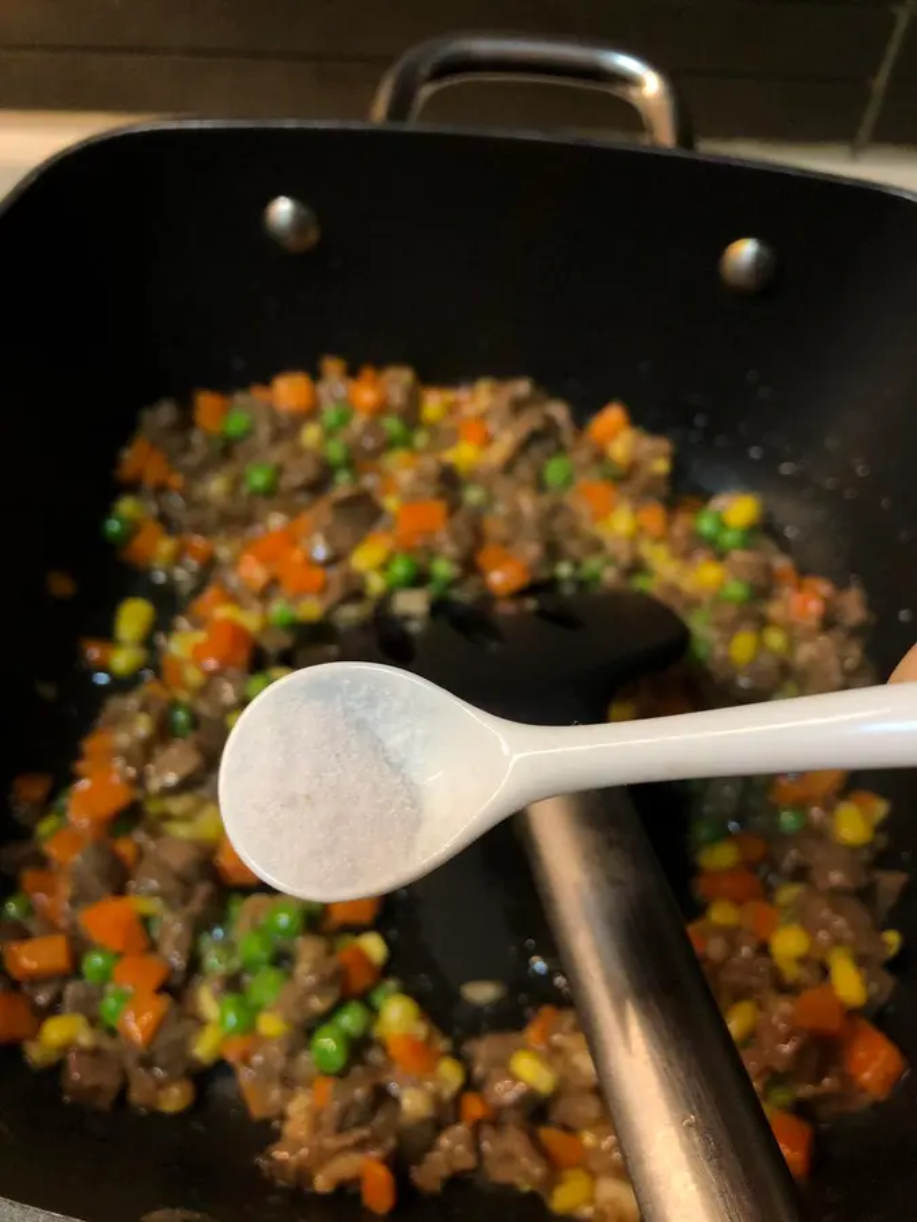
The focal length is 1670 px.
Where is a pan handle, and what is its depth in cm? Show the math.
Pixel: (530, 67)
Opposite edges: (391, 67), (674, 88)
Apparent size = √((674 − 391)² + (88 − 67)²) = 284 px
Actual size ≈ 9.5 cm
Depth = focal length × actual size / apparent size = 1670 × 9.5 / 284 = 55.9 cm
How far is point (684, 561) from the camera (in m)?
0.621
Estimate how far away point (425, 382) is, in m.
0.648
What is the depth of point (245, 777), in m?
0.463
